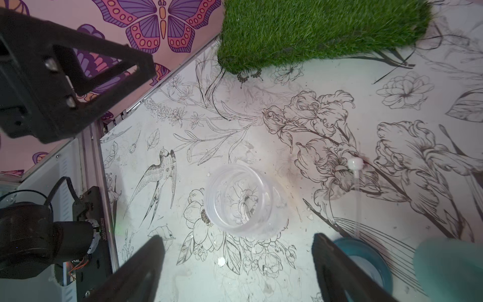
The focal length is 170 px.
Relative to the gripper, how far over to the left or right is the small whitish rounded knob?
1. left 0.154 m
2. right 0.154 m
2
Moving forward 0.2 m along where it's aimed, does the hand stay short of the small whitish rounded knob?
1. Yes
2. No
2
